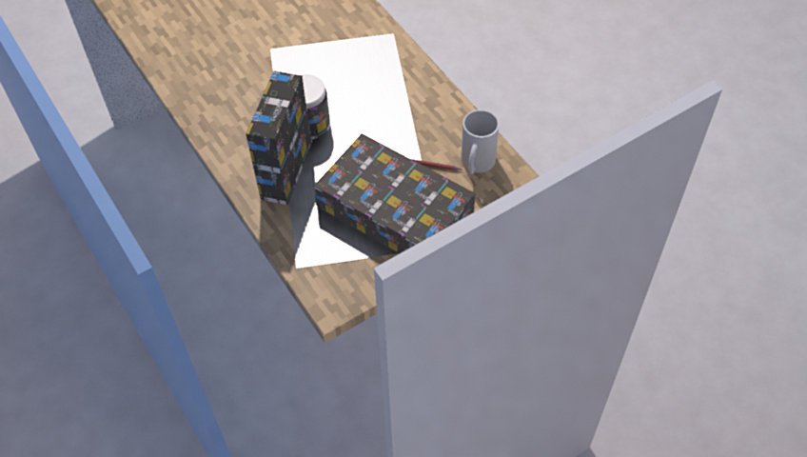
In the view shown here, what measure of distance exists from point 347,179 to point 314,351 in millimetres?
832

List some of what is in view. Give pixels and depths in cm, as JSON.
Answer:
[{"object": "box", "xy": [280, 137], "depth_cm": 175.0}]

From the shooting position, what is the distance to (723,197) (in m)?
2.80

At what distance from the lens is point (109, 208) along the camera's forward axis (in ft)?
4.42

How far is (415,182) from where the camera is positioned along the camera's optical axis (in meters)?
1.83

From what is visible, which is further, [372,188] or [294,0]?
[294,0]

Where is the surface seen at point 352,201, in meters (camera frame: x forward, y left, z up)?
(1.804, 0.092, 0.049)

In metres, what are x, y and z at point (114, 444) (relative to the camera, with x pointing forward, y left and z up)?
(2.413, 0.701, -0.523)

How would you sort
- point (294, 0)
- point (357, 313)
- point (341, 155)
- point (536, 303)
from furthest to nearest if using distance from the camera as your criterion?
point (294, 0) → point (341, 155) → point (357, 313) → point (536, 303)

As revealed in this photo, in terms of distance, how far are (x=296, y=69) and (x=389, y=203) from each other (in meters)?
0.45

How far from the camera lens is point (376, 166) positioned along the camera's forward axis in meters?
1.85

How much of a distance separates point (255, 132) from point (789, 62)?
2.02 metres

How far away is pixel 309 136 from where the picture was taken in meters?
1.94

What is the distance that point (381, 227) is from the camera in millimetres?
1784

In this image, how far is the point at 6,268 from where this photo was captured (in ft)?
8.86

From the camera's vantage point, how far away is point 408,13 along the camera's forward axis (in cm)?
323.4

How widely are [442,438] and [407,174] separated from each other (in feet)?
1.58

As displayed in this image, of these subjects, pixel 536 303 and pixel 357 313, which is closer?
pixel 536 303
